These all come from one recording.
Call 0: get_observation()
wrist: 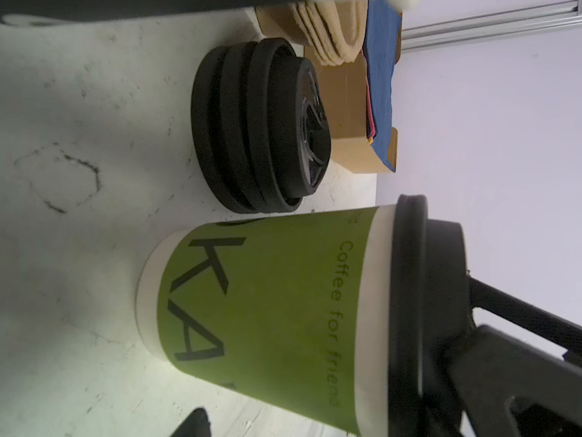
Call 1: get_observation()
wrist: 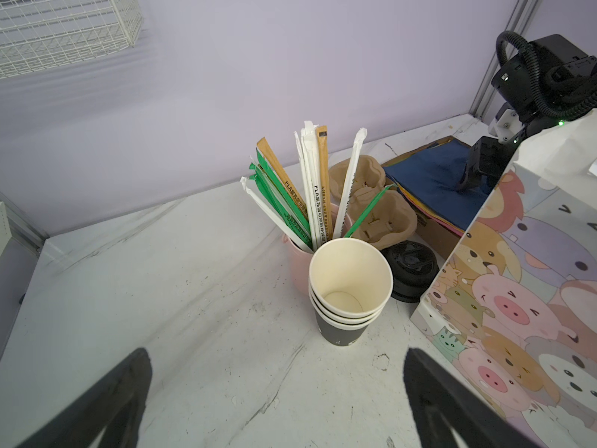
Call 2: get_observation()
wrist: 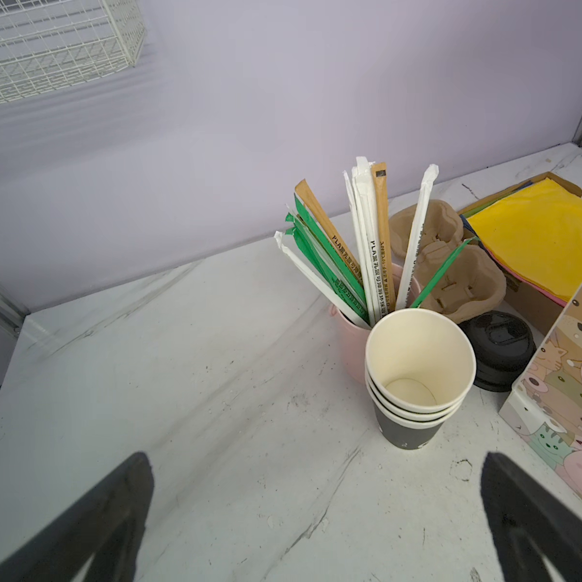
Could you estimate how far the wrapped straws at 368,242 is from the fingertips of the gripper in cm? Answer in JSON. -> {"estimate_cm": 27.8}
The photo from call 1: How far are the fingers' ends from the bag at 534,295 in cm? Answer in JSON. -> {"estimate_cm": 22.6}
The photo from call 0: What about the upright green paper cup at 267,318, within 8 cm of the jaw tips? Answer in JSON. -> {"estimate": true}
